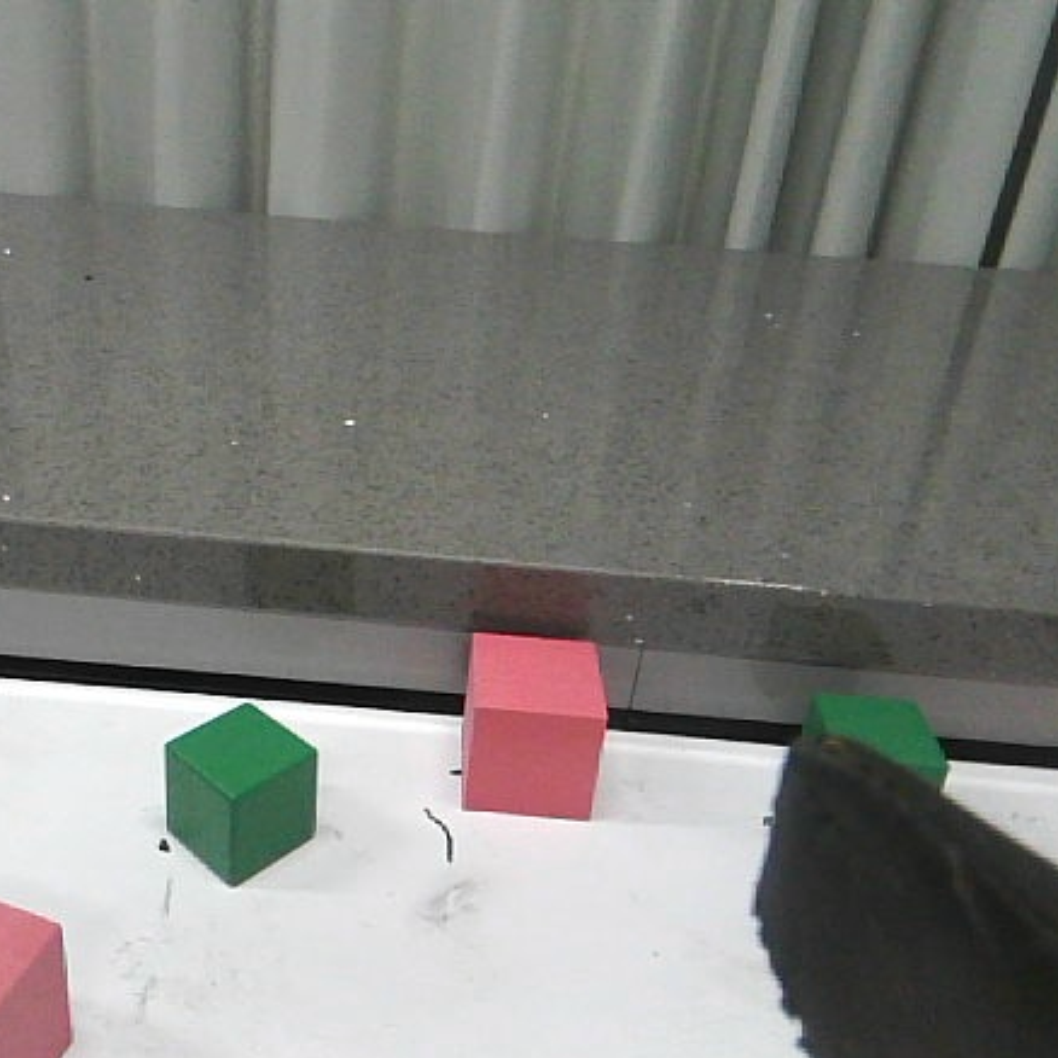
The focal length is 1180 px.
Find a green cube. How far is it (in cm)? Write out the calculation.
Pixel: (242, 771)
Opposite edges: (173, 832), (308, 747)
Span in the image = sqrt((308 - 173)^2 + (832 - 747)^2) = 160 px
Actual span ≈ 7.1 cm
Distance from the camera = focal length * actual span / span in the image = 1180 * 7.1 / 160 = 52.4 cm
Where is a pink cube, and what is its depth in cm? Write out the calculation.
Pixel: (537, 718)
Opposite edges: (527, 812), (541, 638)
Span in the image = sqrt((541 - 527)^2 + (812 - 638)^2) = 175 px
Actual span ≈ 8.1 cm
Distance from the camera = focal length * actual span / span in the image = 1180 * 8.1 / 175 = 54.6 cm
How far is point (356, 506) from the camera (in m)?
0.61
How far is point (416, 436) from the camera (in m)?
0.70
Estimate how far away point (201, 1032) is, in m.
0.44
